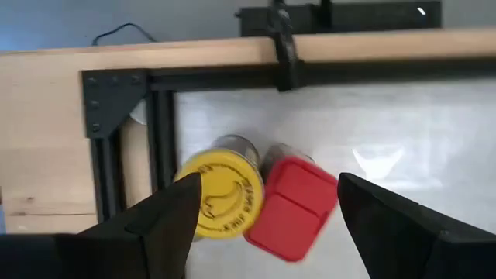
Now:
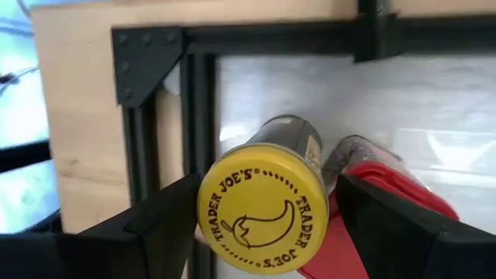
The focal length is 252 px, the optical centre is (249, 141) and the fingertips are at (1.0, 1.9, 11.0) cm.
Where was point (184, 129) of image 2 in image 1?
[150, 152]
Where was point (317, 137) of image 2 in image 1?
[254, 149]
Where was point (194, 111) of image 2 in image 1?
[159, 137]
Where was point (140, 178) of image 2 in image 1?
[108, 203]
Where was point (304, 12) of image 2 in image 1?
[239, 58]
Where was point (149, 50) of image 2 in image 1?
[117, 89]
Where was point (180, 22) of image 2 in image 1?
[143, 65]
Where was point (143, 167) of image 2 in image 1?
[111, 192]
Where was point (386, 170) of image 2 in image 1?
[300, 161]
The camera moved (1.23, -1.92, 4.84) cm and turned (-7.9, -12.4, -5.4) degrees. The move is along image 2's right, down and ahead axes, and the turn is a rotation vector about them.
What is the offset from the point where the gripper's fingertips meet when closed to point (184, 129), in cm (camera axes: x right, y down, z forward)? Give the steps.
Match in image 1: (150, 152)
Lens distortion: small
Corrected for the turn = (150, 152) rotated by (7.9, 12.4, 5.4) degrees = (210, 111)
Disparity in x = 210 - 184 = 26 px
Pixels from centre = 210 - 249 = -39 px
Depth = (focal length * move right - pixels from centre * move ahead) / disparity = (252 * 1.23 - (-39) * 4.84) / 26 = (309.96 - (-188.76)) / 26 = 498.72 / 26 = 19.2 cm
Right of the camera = (x - centre x) * depth / focal length = (184 - 249) * 19.2 / 252 = -5.0 cm
Down from the camera = (y - centre y) * depth / focal length = (129 - 141) * 19.2 / 252 = -0.9 cm
From the fingertips = (right, down, depth) - fingertips = (-5.0, -0.9, 19.2) - (1.0, 1.9, 11.0) = (-6.0, -2.8, 8.2) cm
Between the fingers? no
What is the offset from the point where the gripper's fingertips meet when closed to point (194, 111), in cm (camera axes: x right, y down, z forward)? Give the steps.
Match in image 1: (159, 137)
Lens distortion: small
Corrected for the turn = (159, 137) rotated by (7.9, 12.4, 5.4) degrees = (218, 97)
Disparity in x = 218 - 194 = 24 px
Pixels from centre = 218 - 249 = -31 px
Depth = (focal length * move right - pixels from centre * move ahead) / disparity = (252 * 1.23 - (-31) * 4.84) / 24 = (309.96 - (-150.04)) / 24 = 460 / 24 = 19.2 cm
Right of the camera = (x - centre x) * depth / focal length = (194 - 249) * 19.2 / 252 = -4.2 cm
Down from the camera = (y - centre y) * depth / focal length = (111 - 141) * 19.2 / 252 = -2.3 cm
From the fingertips = (right, down, depth) - fingertips = (-4.2, -2.3, 19.2) - (1.0, 1.9, 11.0) = (-5.2, -4.2, 8.2) cm
Between the fingers? no
